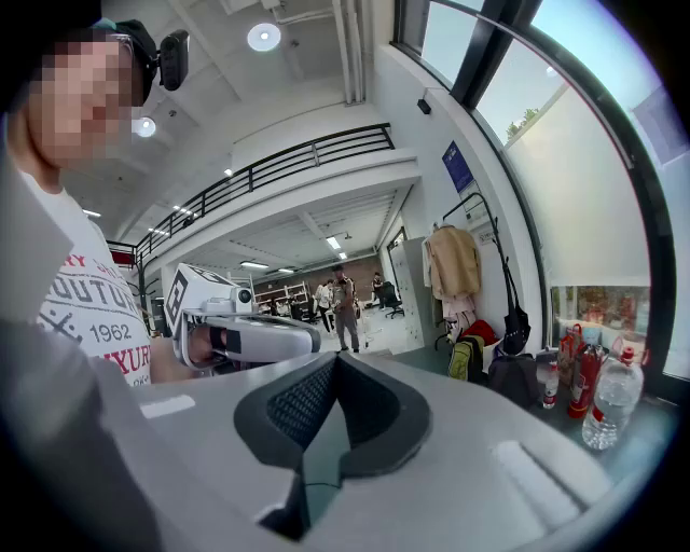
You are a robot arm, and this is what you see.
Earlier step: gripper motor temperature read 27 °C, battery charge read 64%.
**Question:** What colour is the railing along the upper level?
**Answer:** Black

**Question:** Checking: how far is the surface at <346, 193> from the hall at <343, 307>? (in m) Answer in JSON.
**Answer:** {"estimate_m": 2.03}

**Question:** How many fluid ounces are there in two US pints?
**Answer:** 32 US fluid ounces

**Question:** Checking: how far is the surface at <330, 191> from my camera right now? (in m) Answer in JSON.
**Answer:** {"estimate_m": 2.22}

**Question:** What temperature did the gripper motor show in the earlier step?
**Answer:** The gripper motor temperature was 27 °C.

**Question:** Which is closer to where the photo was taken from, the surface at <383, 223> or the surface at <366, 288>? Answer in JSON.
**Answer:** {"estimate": "surface at <383, 223>"}

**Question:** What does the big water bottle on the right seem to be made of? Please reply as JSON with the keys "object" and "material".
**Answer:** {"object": "water bottle", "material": "clear plastic"}

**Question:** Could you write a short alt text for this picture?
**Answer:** A fisheye view past a gripper's dark jaws shows a person in a printed white T-shirt inside a bright, high-ceilinged workspace.

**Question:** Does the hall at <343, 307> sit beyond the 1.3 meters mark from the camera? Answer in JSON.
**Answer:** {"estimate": true}

